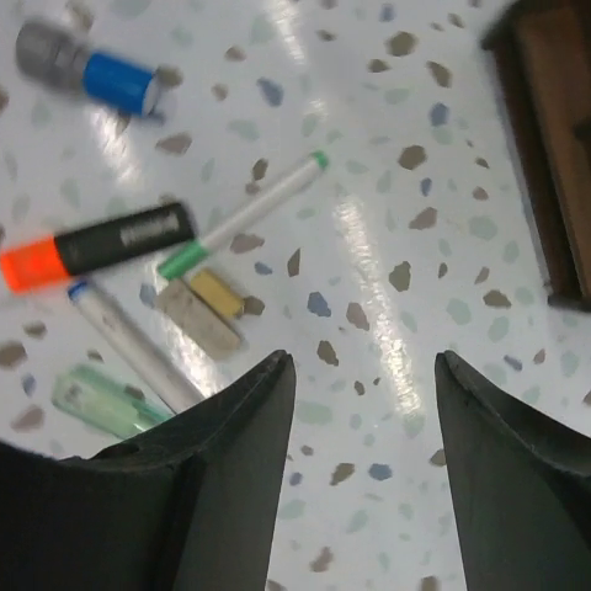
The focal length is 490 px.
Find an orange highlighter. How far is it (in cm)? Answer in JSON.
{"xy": [53, 259], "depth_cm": 27.0}
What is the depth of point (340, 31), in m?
0.300
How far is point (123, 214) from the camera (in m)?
0.282
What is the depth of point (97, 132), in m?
0.284
